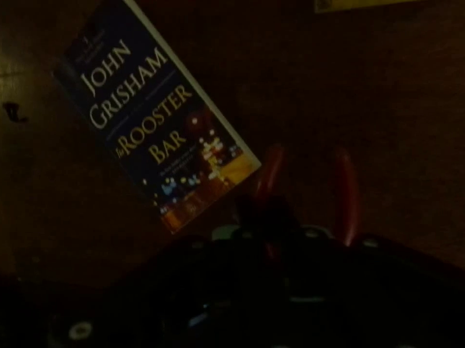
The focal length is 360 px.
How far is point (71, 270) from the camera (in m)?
0.424
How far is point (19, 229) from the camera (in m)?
0.441
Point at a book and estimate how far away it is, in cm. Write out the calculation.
Pixel: (142, 115)
Edges: (83, 27), (217, 199)
Apparent span = sqrt((217 - 83)^2 + (199 - 27)^2) = 218 px
Physical span ≈ 19.4 cm
Depth = focal length * physical span / apparent span = 360 * 19.4 / 218 = 32.0 cm
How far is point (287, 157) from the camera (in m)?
0.301
